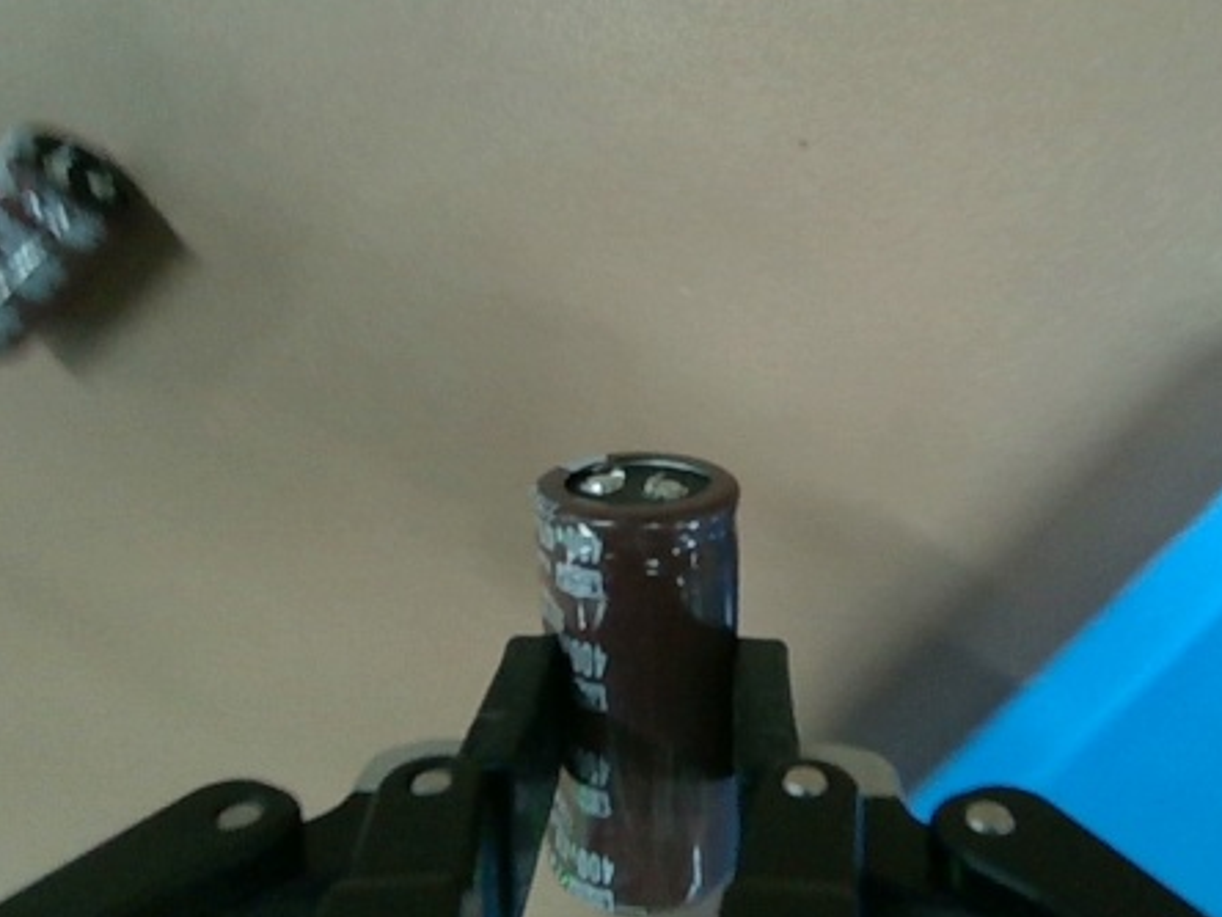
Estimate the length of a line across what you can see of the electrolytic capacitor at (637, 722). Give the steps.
Physical size ≈ 6.6 cm
Endpoints: (637, 455), (637, 912)
Size in pixels = 912 − 455 = 457 px
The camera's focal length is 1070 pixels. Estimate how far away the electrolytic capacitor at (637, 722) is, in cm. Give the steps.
Depth = focal length × physical size / size in pixels = 1070 × 6.6 / 457 = 15.5 cm
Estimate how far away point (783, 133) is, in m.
0.22
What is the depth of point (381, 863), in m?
0.10
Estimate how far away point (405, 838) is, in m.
0.11
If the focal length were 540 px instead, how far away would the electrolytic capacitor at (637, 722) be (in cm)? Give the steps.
Depth = focal length × physical size / size in pixels = 540 × 6.6 / 457 = 7.8 cm
